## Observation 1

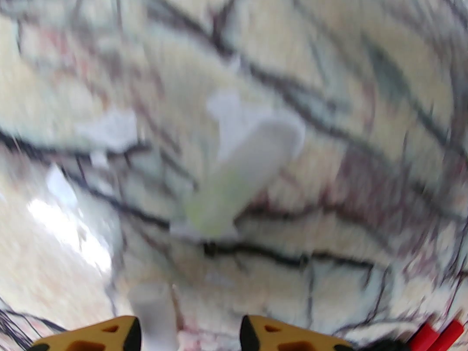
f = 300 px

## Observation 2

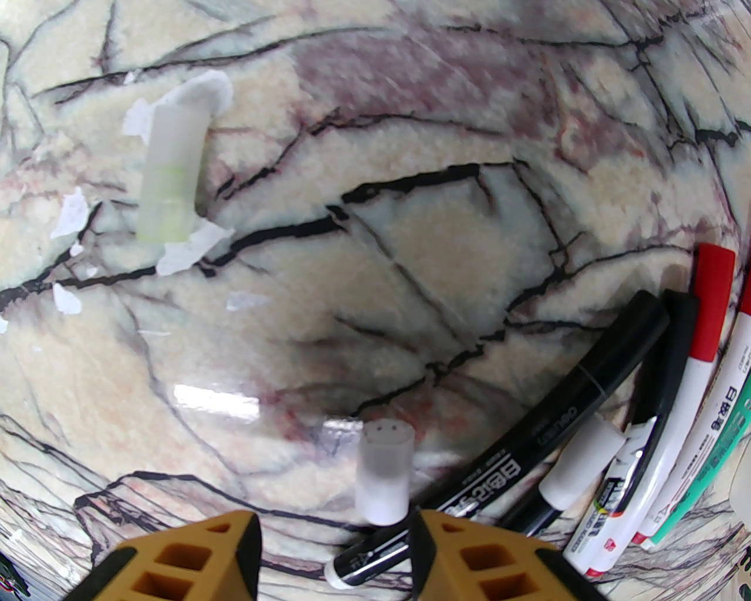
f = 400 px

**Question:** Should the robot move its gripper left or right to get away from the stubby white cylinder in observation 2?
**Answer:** right

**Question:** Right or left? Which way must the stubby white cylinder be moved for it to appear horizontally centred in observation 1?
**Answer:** right

